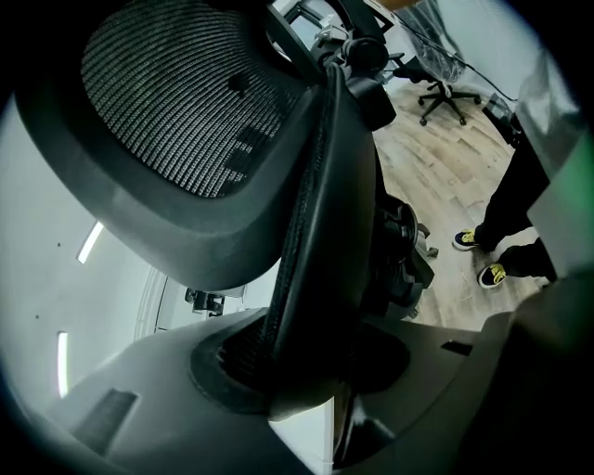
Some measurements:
Based on this photo, what's the distance between point (217,306) and point (393,175) in metres? Answer in JSON. -> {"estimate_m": 3.53}
Based on this photo, what's the distance between point (394,180) and point (220,301) in metres? Answer in JSON. -> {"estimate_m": 3.47}
Based on this photo, what's the distance between point (404,128) and point (380,148) in metres? Answer in JSON. -> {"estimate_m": 0.35}
Tell me how far into the scene point (217,306) sits, measured from the camera. Use metres. Answer in JSON. -> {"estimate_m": 2.53}
Give the depth of point (404,128) relative to the camera. Use metres. Answer in JSON. -> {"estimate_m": 1.02}
From this vantage point, how far off is point (394,180) in metres? Answer in JSON. -> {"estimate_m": 1.02}
distance from camera to point (181,312) in metres? Answer in JSON. -> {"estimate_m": 2.57}
